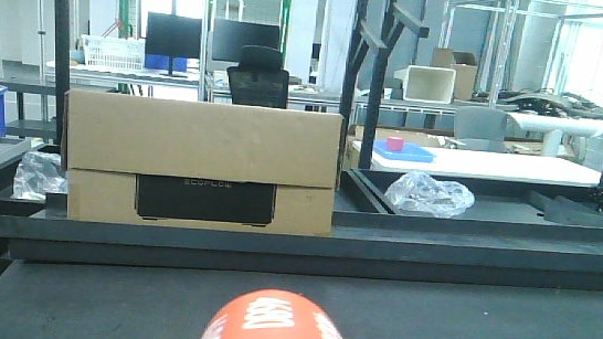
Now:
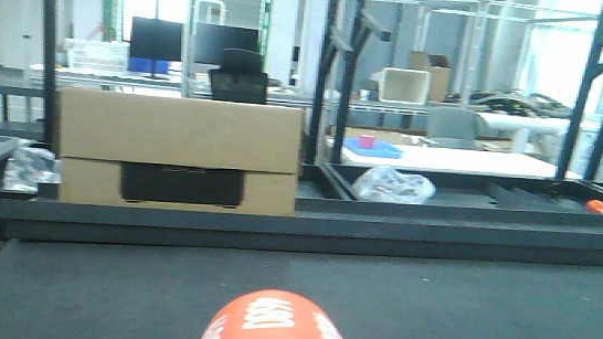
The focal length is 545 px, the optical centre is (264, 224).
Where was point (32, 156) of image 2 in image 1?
[43, 161]
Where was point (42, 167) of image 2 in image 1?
[53, 173]
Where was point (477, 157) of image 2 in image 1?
[516, 161]
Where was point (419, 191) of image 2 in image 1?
[457, 200]
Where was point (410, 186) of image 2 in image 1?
[447, 194]
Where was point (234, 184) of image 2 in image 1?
[264, 200]
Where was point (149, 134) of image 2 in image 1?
[169, 143]
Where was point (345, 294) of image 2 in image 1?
[391, 328]
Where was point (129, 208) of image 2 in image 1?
[145, 226]
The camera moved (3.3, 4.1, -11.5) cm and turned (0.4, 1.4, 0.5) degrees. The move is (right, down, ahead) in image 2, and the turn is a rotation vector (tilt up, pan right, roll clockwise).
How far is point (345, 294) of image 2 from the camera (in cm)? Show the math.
Same point in image 1: (391, 328)
Lens distortion: small
Without the rotation = (391, 328) rotated by (-0.4, -1.4, -0.5) degrees = (378, 330)
Parallax in y = 330 − 294 = 36 px
Pixels from centre = 330 − 224 = 106 px
Depth = (focal length × move down − pixels from centre × move ahead) ÷ parallax = (545 × 4.1 − 106 × (-11.5)) ÷ 36 = (2234.5 − (-1219)) ÷ 36 = 3453.5 ÷ 36 = 95.9 cm
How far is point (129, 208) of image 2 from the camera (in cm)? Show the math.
Same point in image 1: (145, 226)
Lens distortion: small
Without the rotation = (145, 226) rotated by (-0.4, -1.4, -0.5) degrees = (131, 231)
Parallax in y = 231 − 208 = 23 px
Pixels from centre = 231 − 224 = 7 px
Depth = (focal length × move down − pixels from centre × move ahead) ÷ parallax = (545 × 4.1 − 7 × (-11.5)) ÷ 23 = (2234.5 − (-80.5)) ÷ 23 = 2315 ÷ 23 = 100.7 cm
